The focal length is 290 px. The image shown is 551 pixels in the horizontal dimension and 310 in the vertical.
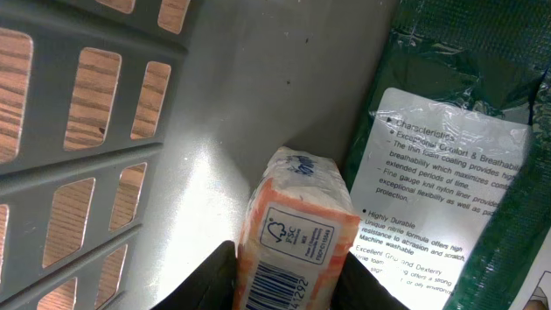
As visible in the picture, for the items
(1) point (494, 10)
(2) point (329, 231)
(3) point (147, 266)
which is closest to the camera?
(2) point (329, 231)

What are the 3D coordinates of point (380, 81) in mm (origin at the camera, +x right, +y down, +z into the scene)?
(38, -26, 101)

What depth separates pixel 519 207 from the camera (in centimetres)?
10.0

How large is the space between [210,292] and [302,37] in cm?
8.7

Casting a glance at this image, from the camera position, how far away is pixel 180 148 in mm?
117

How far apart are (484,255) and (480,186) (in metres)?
0.027

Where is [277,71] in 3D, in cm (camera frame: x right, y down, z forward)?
(0.1, -3.2, 10.7)

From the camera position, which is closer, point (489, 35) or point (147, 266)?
point (489, 35)

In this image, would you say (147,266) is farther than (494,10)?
Yes

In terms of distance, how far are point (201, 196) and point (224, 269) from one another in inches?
2.04

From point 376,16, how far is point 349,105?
0.105ft

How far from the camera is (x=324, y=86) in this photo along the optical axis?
106 mm

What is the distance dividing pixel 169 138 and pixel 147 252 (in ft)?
0.178

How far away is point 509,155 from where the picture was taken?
9.9 cm

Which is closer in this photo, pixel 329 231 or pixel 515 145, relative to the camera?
pixel 329 231

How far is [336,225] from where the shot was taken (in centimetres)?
6.3

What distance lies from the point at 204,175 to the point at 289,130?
4.1 cm

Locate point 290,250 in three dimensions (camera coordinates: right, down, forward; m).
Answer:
(0.004, 0.022, 0.065)

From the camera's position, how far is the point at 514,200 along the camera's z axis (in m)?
0.101

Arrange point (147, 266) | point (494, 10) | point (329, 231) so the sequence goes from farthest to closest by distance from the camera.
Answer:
point (147, 266) > point (494, 10) > point (329, 231)

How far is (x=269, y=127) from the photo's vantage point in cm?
11.3

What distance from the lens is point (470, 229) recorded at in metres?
0.106

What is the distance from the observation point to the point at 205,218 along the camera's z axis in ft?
0.408
